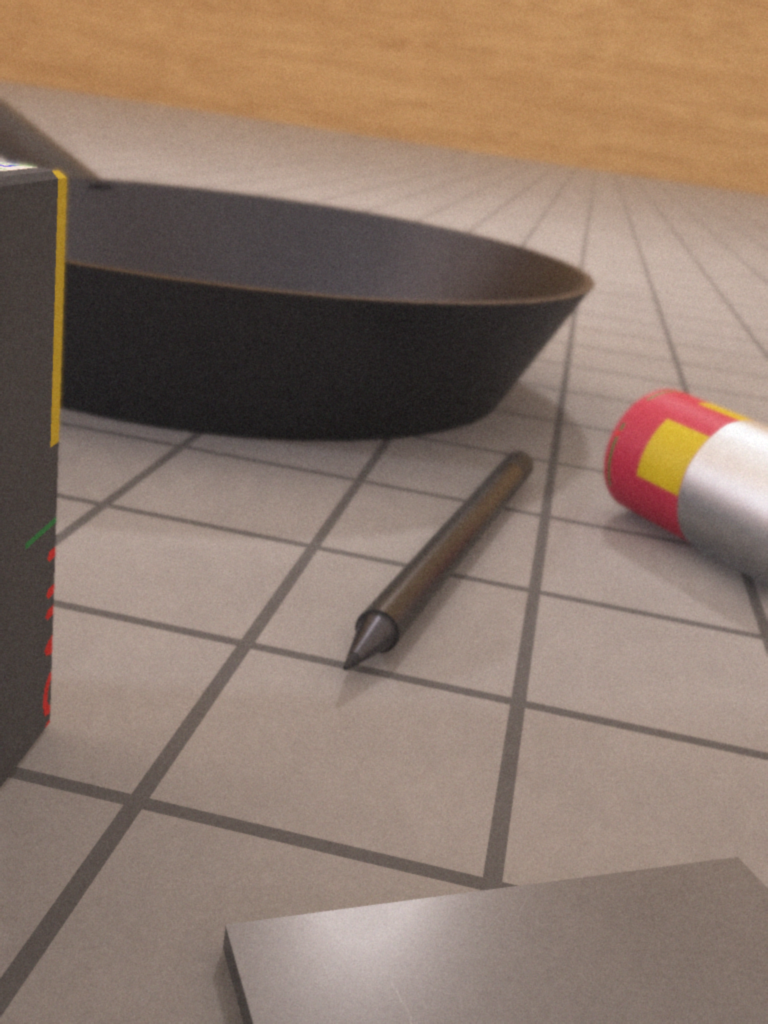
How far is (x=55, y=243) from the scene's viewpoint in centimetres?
13.1

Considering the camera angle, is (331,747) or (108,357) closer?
(331,747)

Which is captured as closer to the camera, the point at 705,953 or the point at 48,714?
the point at 705,953

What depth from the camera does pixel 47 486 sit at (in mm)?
141

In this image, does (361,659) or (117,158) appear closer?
(361,659)

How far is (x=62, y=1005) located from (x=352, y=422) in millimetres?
206

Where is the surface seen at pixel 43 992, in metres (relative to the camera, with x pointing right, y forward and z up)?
(-0.036, 0.113, -0.050)

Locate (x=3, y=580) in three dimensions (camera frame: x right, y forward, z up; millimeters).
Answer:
(-46, 132, -8)

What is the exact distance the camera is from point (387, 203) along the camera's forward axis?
1.050 meters

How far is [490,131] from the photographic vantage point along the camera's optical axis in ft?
9.352

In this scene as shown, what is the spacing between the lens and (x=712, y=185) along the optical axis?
109.96 inches

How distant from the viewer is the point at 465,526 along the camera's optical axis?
23.5 centimetres

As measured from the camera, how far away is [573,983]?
120 mm

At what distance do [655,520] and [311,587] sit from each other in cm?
9.7

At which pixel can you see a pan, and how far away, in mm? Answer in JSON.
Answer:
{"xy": [284, 337], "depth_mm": 272}

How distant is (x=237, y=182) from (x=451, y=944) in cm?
99.9

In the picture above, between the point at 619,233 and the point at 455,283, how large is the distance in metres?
0.704

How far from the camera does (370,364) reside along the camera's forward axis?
0.939ft
